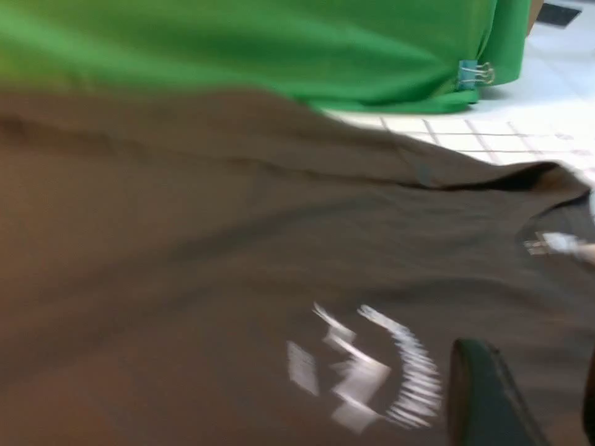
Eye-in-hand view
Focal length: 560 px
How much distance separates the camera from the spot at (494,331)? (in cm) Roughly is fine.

The camera is 30 centimeters from the spot at (494,331).

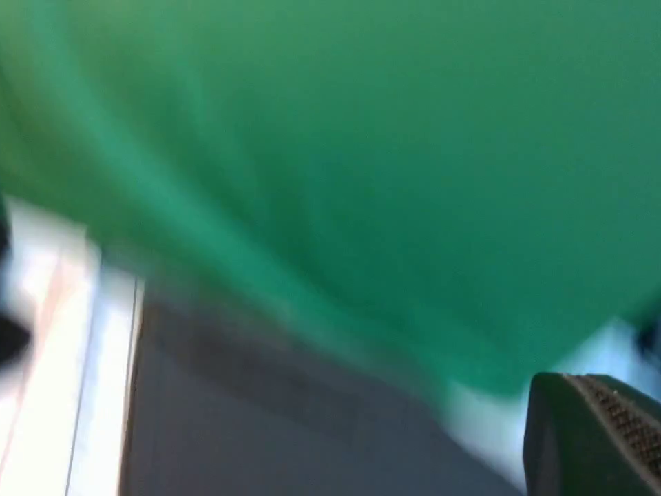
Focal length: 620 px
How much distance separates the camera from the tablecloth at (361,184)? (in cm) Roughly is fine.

The camera is 62 centimeters from the tablecloth at (361,184).

